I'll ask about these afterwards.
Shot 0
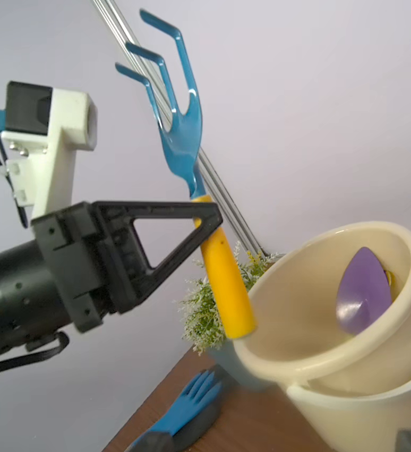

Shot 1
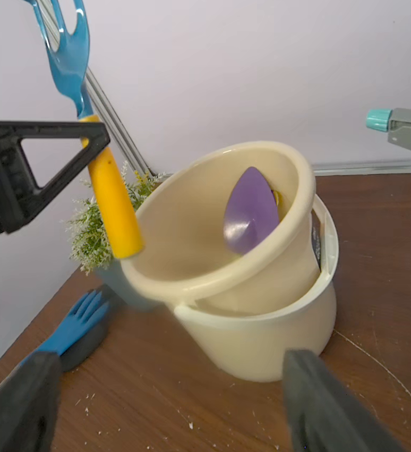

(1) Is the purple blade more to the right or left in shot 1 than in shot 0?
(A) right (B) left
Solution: B
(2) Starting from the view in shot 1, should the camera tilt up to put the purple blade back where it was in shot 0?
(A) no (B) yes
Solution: B
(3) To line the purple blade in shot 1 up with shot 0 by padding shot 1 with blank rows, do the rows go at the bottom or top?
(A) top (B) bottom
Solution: A
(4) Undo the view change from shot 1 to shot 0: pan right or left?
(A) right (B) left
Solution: A
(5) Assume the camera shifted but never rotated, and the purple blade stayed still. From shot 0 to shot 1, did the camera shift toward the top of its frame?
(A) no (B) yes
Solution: A
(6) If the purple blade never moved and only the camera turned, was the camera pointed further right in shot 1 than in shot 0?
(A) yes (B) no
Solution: A
